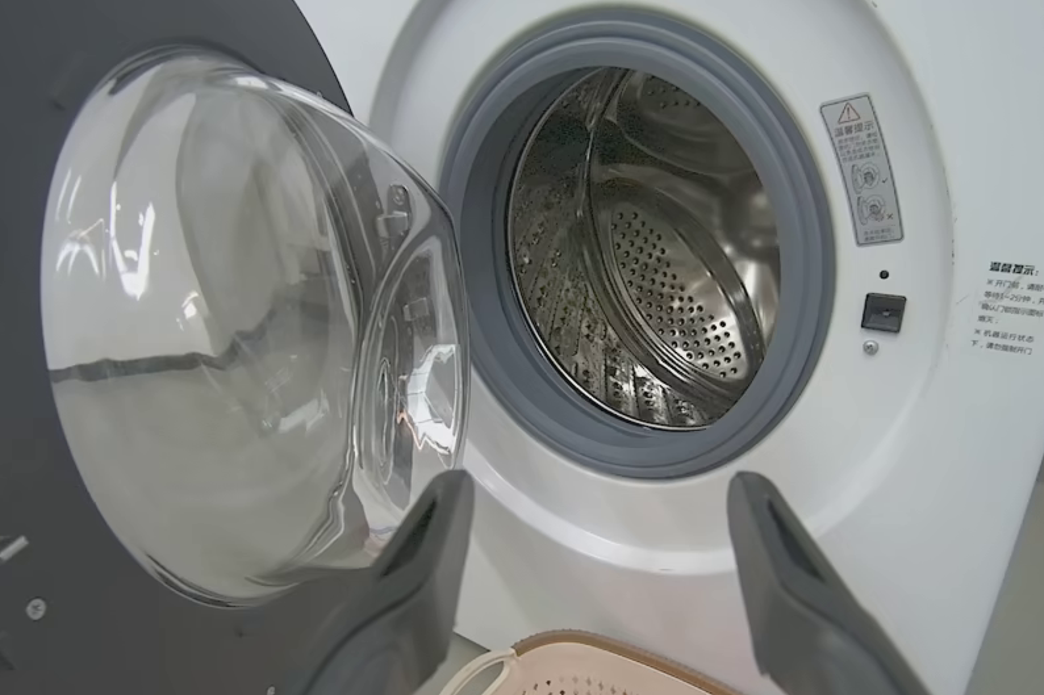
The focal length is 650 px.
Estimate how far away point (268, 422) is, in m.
0.282
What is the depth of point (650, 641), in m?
0.558
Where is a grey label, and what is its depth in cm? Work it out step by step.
Pixel: (851, 121)
Edge pixels: (845, 99), (884, 242)
Size in the image = √((884 − 845)² + (242 − 99)²) = 148 px
Actual size ≈ 8.1 cm
Distance from the camera = focal length × actual size / size in the image = 650 × 8.1 / 148 = 35.6 cm
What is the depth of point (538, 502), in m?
0.603
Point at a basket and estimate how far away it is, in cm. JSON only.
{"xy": [576, 679], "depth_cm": 58.1}
